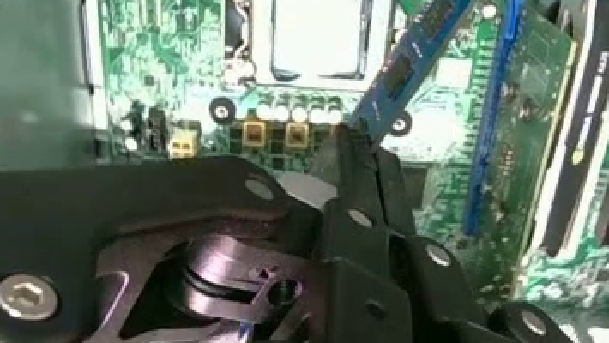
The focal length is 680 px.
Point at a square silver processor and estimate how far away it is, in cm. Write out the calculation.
Position in the image: (321, 23)
Edge pixels: (251, 24), (390, 33)
Span in the image = sqrt((390 - 251)^2 + (33 - 24)^2) = 139 px
True span: about 5.4 cm
Distance = focal length * true span / span in the image = 680 * 5.4 / 139 = 26.4 cm
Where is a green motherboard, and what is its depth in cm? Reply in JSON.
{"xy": [258, 6], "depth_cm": 26.1}
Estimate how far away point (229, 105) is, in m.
0.29
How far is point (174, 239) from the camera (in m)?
0.10
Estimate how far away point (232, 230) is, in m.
0.11
